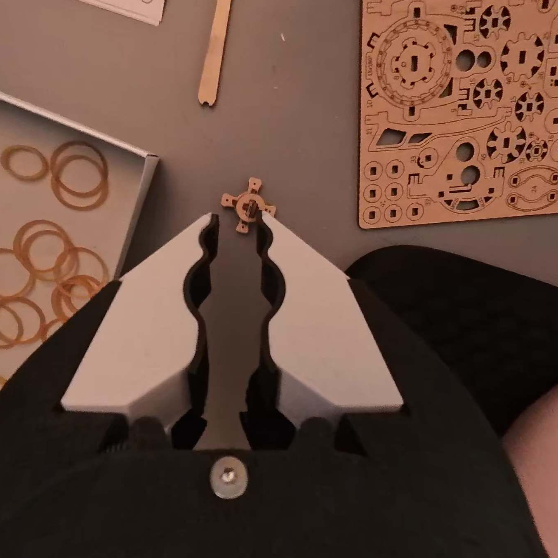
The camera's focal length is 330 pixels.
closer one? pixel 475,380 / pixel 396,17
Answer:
pixel 396,17
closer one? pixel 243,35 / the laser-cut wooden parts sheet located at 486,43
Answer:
pixel 243,35
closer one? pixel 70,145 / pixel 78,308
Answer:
pixel 70,145
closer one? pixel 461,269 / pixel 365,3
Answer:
pixel 365,3
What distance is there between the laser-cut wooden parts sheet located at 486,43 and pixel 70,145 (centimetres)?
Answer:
about 22 cm
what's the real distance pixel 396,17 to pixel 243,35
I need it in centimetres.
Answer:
about 8 cm
